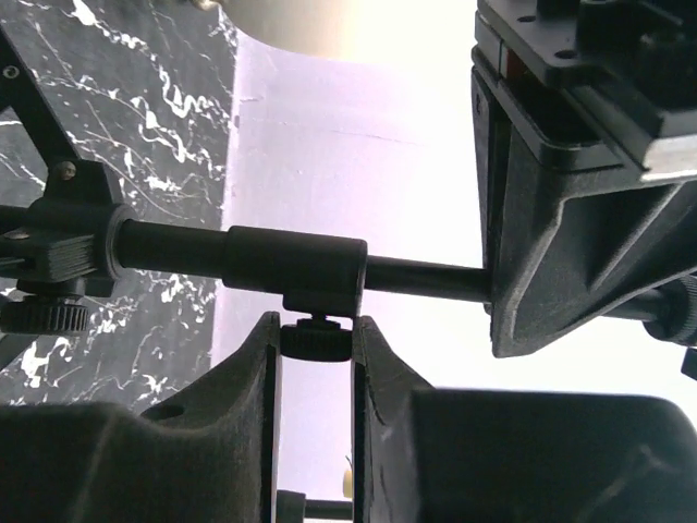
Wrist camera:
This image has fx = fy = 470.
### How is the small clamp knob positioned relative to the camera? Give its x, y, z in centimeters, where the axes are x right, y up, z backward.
(-0.7, -1.8, -11.9)

